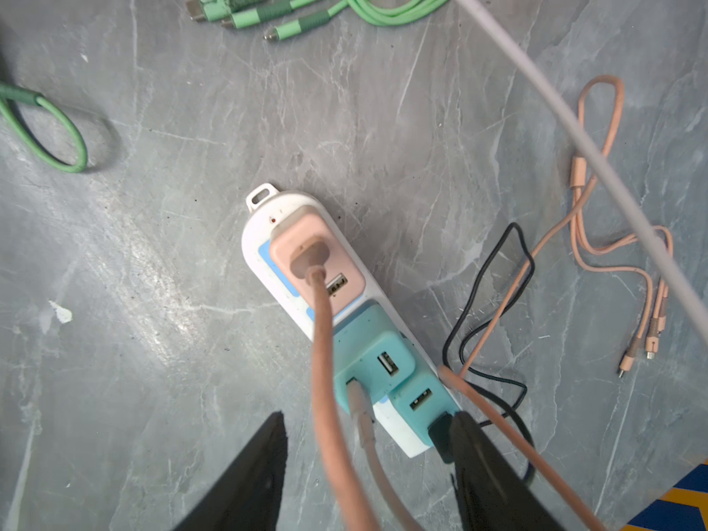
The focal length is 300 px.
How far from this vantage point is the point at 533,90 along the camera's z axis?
0.206m

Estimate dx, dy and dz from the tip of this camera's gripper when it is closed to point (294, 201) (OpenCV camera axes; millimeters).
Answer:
(-37, -81, 64)

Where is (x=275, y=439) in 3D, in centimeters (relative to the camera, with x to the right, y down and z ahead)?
(-2.1, 4.5, 8.5)

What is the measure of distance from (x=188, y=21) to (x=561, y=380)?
37.4cm

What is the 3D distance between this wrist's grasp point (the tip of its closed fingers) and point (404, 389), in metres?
0.054

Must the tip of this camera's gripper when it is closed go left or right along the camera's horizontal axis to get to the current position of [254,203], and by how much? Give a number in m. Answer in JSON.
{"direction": "left", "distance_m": 0.066}

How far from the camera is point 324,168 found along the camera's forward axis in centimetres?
18.9

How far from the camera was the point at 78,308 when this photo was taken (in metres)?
0.179

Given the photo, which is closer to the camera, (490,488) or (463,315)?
(490,488)

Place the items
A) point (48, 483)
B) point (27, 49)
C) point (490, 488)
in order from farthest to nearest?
1. point (48, 483)
2. point (27, 49)
3. point (490, 488)

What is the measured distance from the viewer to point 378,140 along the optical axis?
19.2 cm

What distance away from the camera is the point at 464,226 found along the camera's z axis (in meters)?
0.217

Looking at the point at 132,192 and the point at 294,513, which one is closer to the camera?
the point at 132,192

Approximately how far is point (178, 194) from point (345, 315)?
0.382 feet

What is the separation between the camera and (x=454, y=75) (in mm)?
193

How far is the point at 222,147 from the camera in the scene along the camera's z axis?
0.577 feet

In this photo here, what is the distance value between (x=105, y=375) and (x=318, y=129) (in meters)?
0.189

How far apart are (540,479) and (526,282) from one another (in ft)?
0.644

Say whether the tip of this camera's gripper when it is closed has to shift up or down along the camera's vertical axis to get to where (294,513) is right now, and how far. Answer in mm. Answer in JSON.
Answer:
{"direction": "down", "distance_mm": 130}

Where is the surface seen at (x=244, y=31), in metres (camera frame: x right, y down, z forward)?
(-0.060, -0.121, 0.166)

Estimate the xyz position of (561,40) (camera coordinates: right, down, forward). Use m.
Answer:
(0.150, -0.151, 0.203)

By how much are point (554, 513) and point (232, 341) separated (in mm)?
363

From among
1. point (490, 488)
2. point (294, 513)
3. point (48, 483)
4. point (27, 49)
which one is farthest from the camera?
point (294, 513)

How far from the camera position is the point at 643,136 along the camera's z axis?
233 millimetres

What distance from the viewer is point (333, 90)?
0.181 metres
